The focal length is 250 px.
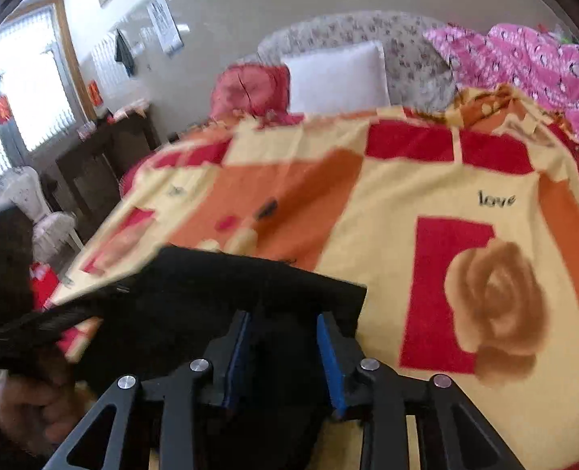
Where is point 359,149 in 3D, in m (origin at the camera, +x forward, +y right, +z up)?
(0.307, 0.092, 0.114)

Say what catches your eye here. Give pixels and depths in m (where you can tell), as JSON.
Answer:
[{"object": "pants", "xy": [205, 300], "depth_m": 0.154}, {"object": "dark cabinet", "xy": [109, 159], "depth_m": 1.969}, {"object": "white chair", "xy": [36, 207]}]

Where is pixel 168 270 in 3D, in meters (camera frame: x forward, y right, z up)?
(0.170, -0.092, -0.026)

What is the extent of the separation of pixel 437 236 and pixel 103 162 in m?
2.756

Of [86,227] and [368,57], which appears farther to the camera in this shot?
[86,227]

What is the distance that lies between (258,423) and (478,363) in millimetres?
139

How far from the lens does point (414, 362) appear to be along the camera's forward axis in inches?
4.92

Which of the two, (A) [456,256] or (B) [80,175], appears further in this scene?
(B) [80,175]

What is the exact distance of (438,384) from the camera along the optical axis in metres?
0.060

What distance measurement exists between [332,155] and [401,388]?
28.4 centimetres

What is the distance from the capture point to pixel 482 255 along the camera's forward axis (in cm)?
16.9

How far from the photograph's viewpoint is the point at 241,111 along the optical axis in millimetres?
864

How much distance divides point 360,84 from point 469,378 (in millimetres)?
850

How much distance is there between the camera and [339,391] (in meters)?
0.067

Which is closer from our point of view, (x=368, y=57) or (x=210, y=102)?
(x=368, y=57)

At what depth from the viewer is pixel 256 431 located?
0.095m

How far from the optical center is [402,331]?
0.473ft

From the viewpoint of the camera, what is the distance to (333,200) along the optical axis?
274 mm
